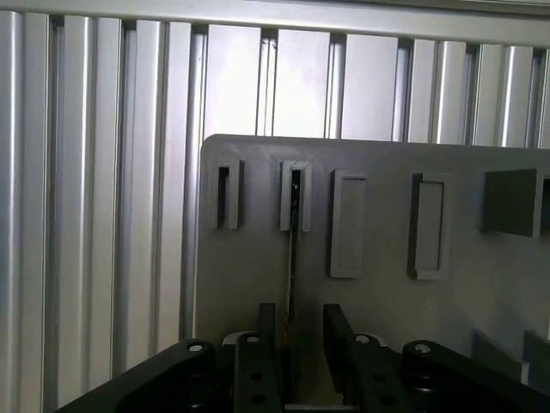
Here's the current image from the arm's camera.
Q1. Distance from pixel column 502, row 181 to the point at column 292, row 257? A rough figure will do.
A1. Approx. 0.12 metres

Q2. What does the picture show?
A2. A black robot gripper is over a grey plate with raised rectangular slots, which sits on a ridged metallic surface.

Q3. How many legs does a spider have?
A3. Eight

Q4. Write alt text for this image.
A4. Black gripper fingers above a grey slotted board on a grooved metal surface.

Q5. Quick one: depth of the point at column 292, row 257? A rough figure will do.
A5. Approx. 0.19 metres

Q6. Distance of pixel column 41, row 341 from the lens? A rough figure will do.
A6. Approx. 0.20 metres

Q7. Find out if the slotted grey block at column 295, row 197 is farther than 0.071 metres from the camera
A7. Yes

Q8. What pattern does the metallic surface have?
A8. Parallel ridges and grooves

